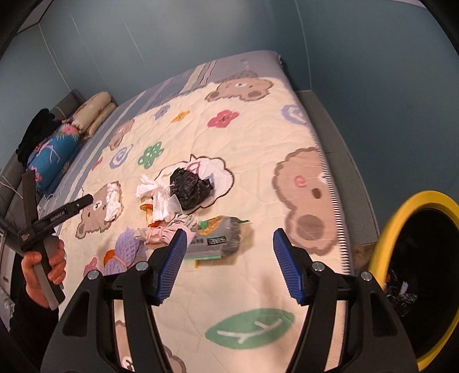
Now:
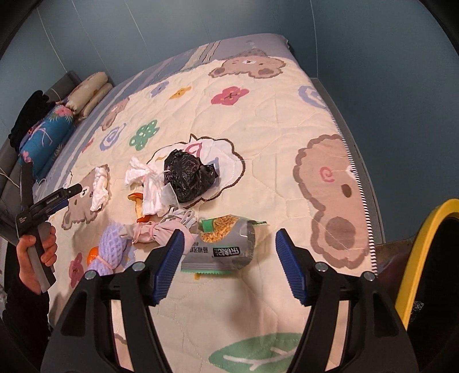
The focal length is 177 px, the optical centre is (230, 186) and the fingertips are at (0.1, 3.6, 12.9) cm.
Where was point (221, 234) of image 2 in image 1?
[212, 228]
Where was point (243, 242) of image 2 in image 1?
[228, 232]
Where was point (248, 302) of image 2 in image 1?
[236, 284]
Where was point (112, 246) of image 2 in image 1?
[127, 247]
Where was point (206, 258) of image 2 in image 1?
[202, 248]
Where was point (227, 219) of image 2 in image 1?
[218, 218]
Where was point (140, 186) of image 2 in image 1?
[149, 199]
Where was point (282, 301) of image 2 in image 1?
[263, 282]
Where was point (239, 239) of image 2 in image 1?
[225, 230]
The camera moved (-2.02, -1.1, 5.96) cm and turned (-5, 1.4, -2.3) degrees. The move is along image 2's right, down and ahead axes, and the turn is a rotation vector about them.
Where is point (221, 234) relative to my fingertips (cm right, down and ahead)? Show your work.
Match in image 1: (212, 228)
Lens distortion: small
With the camera's turn undone = (212, 228) rotated by (5, -1.4, 2.3) degrees = (207, 211)
Shift in y = 211 - 234 = -23 px
Pixels from centre = 211 - 186 = 25 px
Depth = (focal length × move down - pixels from centre × move ahead) / shift = (177 × (-1.1) - 25 × 5.96) / (-23) = (-194.7 - 149) / (-23) = -343.7 / (-23) = 14.9 cm
Right of the camera = (x - centre x) × depth / focal length = (221 - 230) × 14.9 / 177 = -0.8 cm
Down from the camera = (y - centre y) × depth / focal length = (234 - 186) × 14.9 / 177 = 4.0 cm
From the fingertips = (right, down, depth) - fingertips = (-0.8, 4.0, 14.9) - (0.1, 3.6, 12.9) = (-0.9, 0.4, 2.0) cm
Between the fingers? no
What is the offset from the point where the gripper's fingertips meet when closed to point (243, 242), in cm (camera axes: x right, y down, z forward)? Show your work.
Match in image 1: (228, 232)
Lens distortion: small
With the camera's turn undone = (228, 232) rotated by (5, -1.4, 2.3) degrees = (222, 216)
Shift in y = 216 - 242 = -26 px
Pixels from centre = 216 - 186 = 30 px
Depth = (focal length × move down - pixels from centre × move ahead) / shift = (177 × (-1.1) - 30 × 5.96) / (-26) = (-194.7 - 178.8) / (-26) = -373.5 / (-26) = 14.4 cm
Right of the camera ≈ 1.1 cm
Down from the camera ≈ 4.7 cm
From the fingertips = (right, down, depth) - fingertips = (1.1, 4.7, 14.4) - (0.1, 3.6, 12.9) = (1.0, 1.1, 1.5) cm
Between the fingers? maybe
